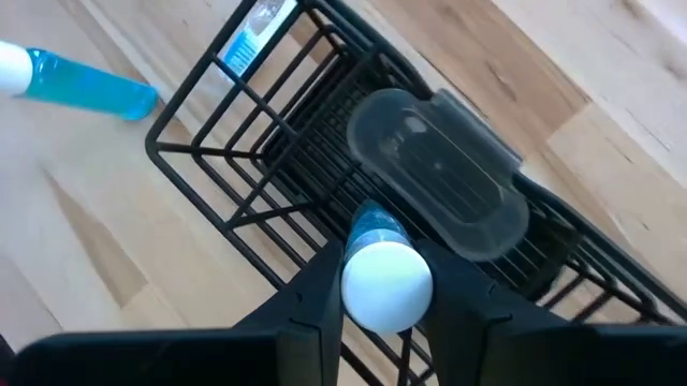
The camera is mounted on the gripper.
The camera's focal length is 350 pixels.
Let me check the distance from the surface at <55, 153> to the surface at <450, 308>. (Unit: centimetres)
27.7 cm

what's the real distance the surface at <338, 159> to the surface at <90, 80>
(Unit: centimetres)
13.9 cm

what depth is the surface at <75, 309> at
(Unit: centimetres)
24.1 cm

How far away from the viewer does the surface at <90, 80> sit? (Unit: centimetres)
18.2 cm

